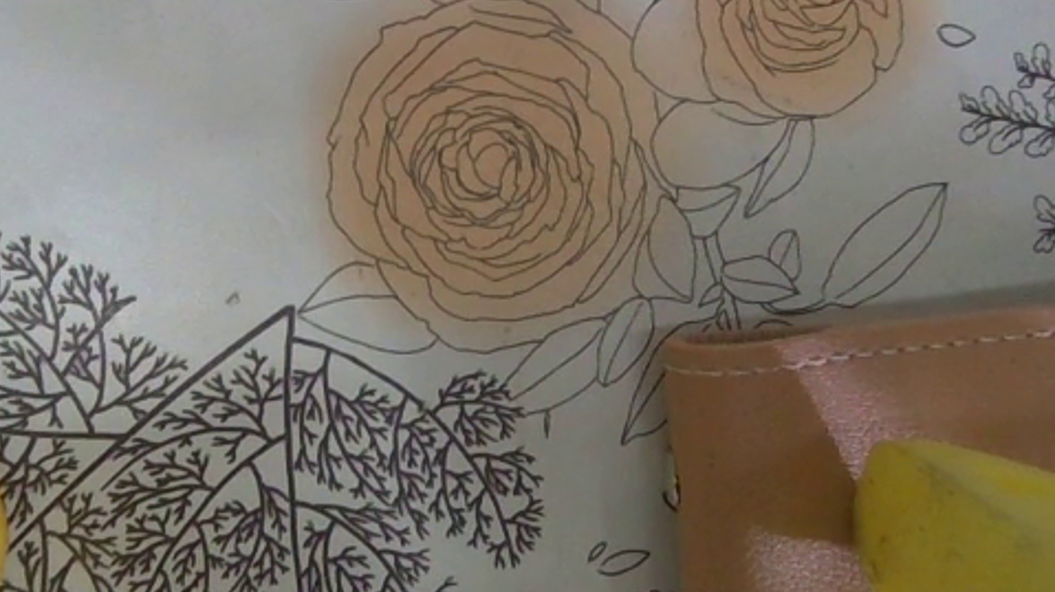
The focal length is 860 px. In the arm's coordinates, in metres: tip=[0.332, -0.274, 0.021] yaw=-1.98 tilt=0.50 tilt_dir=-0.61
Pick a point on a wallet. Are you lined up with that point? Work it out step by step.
Wallet: pixel (778, 412)
Where the gripper would land: (421, 480)
Error right in the picture ≈ 0.039 m
Error up in the picture ≈ 0.008 m
Picture right, in the arm's axes = (cos(yaw), sin(yaw)) = (cos(-1.98), sin(-1.98)) = (-0.398, -0.917)
Picture up, in the arm's axes = (-sin(yaw), cos(yaw)) = (0.917, -0.398)
Move = error right · picture right + error up · picture up = 0.039 · (-0.398, -0.917) + 0.008 · (0.917, -0.398) = (-0.008, -0.039) m
New position = tip + move = (0.332, -0.274) + (-0.008, -0.039) = (0.324, -0.313) m
Distance to move = √((-0.008)² + (-0.039)²) = 0.040 m
Lined up (within 0.02 m)? 0.040 ≥ 0.02, so no
